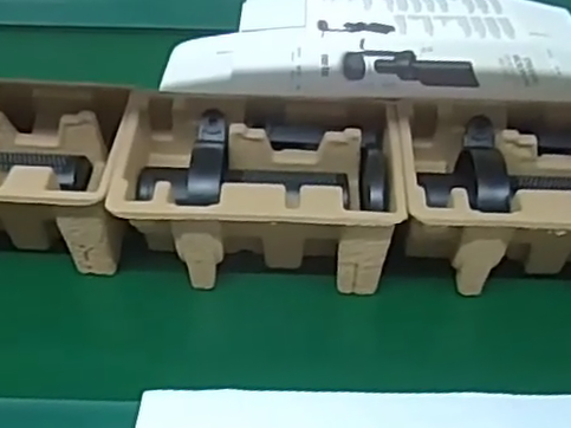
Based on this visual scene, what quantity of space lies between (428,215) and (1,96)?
1.280 feet

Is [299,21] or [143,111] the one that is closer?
[143,111]

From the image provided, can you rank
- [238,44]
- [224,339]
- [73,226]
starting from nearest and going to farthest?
1. [73,226]
2. [224,339]
3. [238,44]

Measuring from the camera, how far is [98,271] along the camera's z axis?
0.64 metres

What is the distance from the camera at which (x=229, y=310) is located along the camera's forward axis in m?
0.66

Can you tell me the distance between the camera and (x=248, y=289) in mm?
650

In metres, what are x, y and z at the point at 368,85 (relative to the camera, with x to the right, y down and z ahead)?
(0.075, -0.117, 0.678)

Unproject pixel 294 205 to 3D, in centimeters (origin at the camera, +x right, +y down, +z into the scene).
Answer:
(0.7, -0.7, 56.6)

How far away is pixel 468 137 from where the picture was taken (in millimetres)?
636

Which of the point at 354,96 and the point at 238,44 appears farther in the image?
the point at 238,44

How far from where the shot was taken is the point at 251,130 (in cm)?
62.6

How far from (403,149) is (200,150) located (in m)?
0.16

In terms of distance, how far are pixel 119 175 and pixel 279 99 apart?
15.7 cm

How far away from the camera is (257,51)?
2.387 ft

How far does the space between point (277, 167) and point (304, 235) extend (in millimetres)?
64

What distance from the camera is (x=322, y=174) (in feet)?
2.07

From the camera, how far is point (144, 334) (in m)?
0.68

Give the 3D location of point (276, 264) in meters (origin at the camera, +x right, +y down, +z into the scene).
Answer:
(-0.008, 0.043, 0.646)

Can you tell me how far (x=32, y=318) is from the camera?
0.70 meters

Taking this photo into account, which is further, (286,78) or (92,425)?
(286,78)

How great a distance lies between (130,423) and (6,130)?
0.915ft

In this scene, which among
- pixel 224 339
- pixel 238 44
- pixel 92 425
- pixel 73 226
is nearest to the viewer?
pixel 92 425

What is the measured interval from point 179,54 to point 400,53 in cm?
22.1
